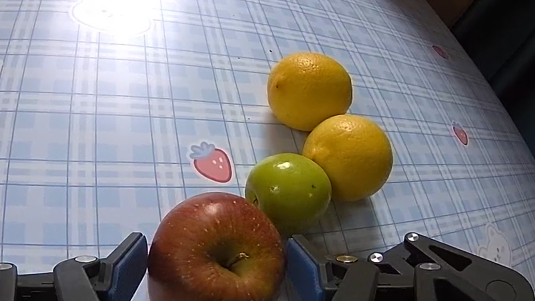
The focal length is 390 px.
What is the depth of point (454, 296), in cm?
7.6
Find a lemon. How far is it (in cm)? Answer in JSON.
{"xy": [309, 87], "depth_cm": 23.2}
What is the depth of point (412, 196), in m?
0.271
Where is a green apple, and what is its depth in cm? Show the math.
Pixel: (289, 187)
Opposite edges: (262, 161), (318, 217)
Size in the image = √((318 - 262)² + (217 - 161)²) = 79 px
Physical size ≈ 4.2 cm
Depth = focal length · physical size / size in the image = 390 · 4.2 / 79 = 20.7 cm
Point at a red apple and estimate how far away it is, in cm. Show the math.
Pixel: (215, 256)
Opposite edges: (150, 251), (282, 281)
Size in the image = √((282 - 150)² + (281 - 251)²) = 135 px
Physical size ≈ 4.8 cm
Depth = focal length · physical size / size in the image = 390 · 4.8 / 135 = 13.9 cm
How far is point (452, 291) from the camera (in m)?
0.076
